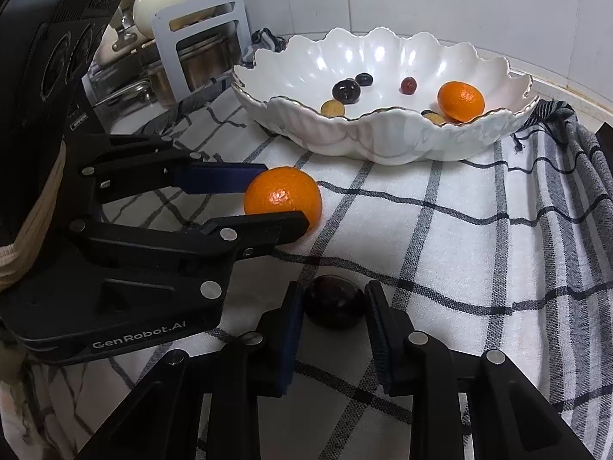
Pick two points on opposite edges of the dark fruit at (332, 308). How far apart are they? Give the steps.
Actual size ≈ 2.5 cm
Opposite edges: (328, 329), (340, 276)
Apparent size = √((340 − 328)² + (329 − 276)²) = 54 px
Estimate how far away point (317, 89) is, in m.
0.277
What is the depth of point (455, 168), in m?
0.191
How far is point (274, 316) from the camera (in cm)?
9.2
